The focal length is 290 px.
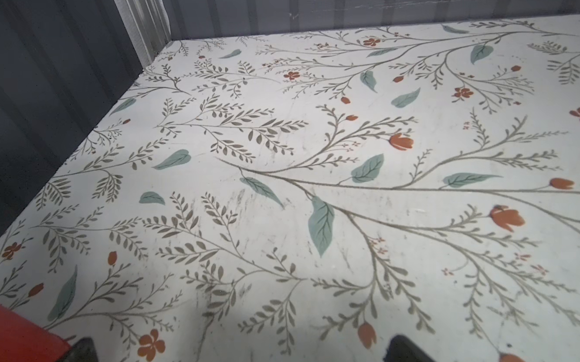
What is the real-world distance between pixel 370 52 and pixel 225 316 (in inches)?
10.72

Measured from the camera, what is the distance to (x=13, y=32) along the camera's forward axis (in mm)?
238

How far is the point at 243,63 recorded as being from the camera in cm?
32.6

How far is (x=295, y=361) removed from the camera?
13.8cm

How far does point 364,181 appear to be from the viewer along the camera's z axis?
0.206 m

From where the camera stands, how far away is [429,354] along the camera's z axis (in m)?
0.140

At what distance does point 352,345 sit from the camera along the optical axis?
0.466ft

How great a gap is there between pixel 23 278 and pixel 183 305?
0.119 metres

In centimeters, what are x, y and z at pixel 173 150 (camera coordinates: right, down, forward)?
(-10.2, -2.5, 24.0)

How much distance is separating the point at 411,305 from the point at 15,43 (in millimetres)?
374

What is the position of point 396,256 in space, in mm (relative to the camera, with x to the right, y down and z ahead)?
(56, 38, 171)

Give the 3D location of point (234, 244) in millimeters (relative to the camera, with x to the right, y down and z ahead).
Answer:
(-36, 37, 178)

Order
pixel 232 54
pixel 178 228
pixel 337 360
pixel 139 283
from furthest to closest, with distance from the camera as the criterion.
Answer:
pixel 232 54, pixel 178 228, pixel 139 283, pixel 337 360

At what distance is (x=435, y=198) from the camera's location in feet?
0.637

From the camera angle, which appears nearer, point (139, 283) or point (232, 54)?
point (139, 283)

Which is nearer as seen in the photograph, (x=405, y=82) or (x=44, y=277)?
(x=44, y=277)

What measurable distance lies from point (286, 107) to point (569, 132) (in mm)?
189

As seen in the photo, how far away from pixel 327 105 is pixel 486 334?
0.180 metres

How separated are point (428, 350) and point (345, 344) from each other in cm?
3.5

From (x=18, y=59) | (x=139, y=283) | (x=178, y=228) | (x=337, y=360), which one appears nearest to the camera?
(x=337, y=360)

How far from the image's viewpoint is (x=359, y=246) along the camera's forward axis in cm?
17.5

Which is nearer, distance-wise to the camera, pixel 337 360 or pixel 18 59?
pixel 337 360

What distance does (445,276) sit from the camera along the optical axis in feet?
0.534
